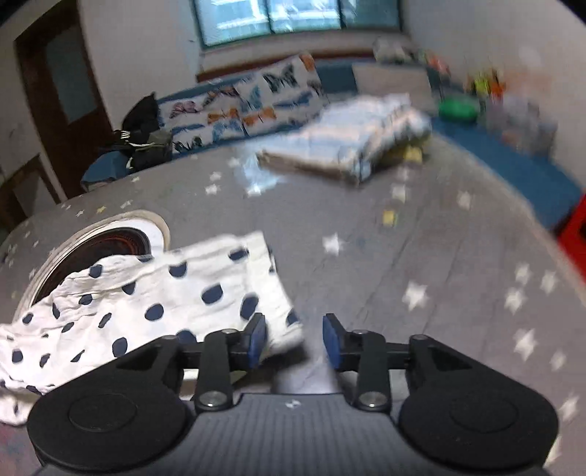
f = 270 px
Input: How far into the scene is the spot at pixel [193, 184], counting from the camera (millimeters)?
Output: 420 mm
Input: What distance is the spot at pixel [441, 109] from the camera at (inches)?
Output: 56.4 in
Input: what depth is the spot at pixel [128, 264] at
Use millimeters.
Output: 248 mm
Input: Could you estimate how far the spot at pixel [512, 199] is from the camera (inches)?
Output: 11.2 in
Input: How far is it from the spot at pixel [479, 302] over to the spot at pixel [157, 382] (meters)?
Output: 0.235 m
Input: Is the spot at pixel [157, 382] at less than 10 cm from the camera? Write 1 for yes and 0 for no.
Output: 1
